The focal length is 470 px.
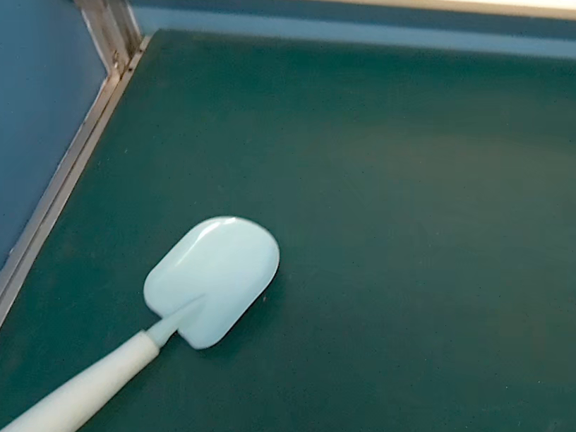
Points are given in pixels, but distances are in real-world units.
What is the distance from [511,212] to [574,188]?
5.9cm

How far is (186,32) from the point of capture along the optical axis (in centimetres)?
49.4

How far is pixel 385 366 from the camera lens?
0.279 metres

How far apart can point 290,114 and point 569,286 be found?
25.2 centimetres

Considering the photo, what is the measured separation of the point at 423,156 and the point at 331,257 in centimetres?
11.6

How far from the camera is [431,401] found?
0.264 metres

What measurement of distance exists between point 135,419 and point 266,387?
0.243 feet

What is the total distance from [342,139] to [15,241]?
253 mm

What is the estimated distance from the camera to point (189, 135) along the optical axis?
0.407 metres

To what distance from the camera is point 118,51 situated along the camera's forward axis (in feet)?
1.611

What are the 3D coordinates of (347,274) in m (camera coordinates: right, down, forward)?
(0.042, 0.038, 0.317)

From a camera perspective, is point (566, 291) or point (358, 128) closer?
point (566, 291)

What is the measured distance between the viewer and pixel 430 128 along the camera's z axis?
0.390m

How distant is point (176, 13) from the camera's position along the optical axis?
1.637ft

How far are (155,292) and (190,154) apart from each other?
0.124m

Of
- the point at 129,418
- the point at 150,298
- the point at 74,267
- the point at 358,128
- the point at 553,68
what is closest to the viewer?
the point at 129,418

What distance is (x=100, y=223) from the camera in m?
0.363

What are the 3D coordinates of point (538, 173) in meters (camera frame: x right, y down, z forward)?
(0.200, -0.031, 0.353)

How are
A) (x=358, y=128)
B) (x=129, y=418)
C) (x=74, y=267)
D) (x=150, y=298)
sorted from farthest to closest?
(x=358, y=128), (x=74, y=267), (x=150, y=298), (x=129, y=418)

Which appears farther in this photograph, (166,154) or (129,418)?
(166,154)

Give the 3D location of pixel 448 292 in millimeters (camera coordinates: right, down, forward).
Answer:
(108, 49, 302)

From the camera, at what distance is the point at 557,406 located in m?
0.253

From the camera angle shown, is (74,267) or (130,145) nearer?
(74,267)
